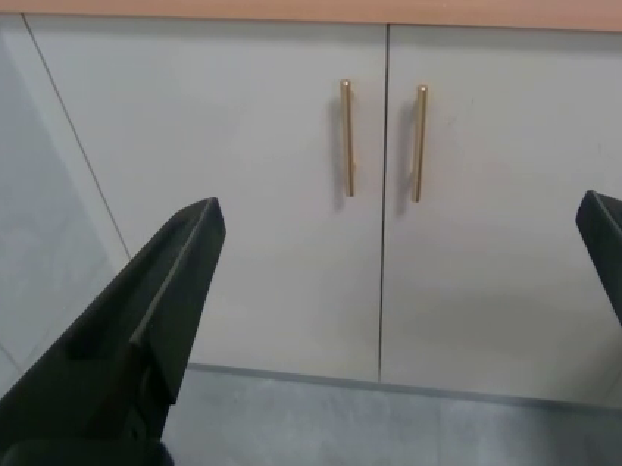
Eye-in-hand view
(1) How far from the camera would you say the gold-handled doors at (384,138) is? Reply in plain English.
Solution: 530 mm, roughly.
(2) How far from the camera would you say the spot at (21,97) is? Reply in plain English.
Solution: 570 mm, roughly.
(3) How far from the camera would you say the spot at (350,71) is? Reply in plain English.
Solution: 486 mm, roughly.
(4) How far from the camera would you say the spot at (180,429) is? Reply in plain English.
Solution: 936 mm, roughly.
(5) How far from the camera would you say the spot at (574,285) is? Reply in plain English.
Solution: 629 mm, roughly.
(6) How far from the camera would you say the spot at (187,52) is? Reply in plain English.
Solution: 507 mm, roughly.
(7) Find the depth of the spot at (381,403). Reply in plain English.
Solution: Looks like 932 mm.
